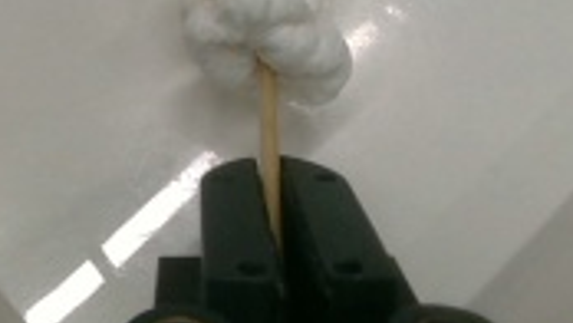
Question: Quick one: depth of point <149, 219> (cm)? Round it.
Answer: Somewhere near 11 centimetres.

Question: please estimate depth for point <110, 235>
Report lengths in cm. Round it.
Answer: 11 centimetres.

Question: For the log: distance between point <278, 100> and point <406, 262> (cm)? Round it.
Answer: I'd say 3 centimetres.

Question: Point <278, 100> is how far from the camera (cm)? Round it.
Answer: The camera is 11 centimetres from point <278, 100>.

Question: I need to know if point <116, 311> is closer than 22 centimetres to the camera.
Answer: Yes.

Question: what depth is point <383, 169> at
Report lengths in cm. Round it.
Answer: 12 centimetres from the camera.

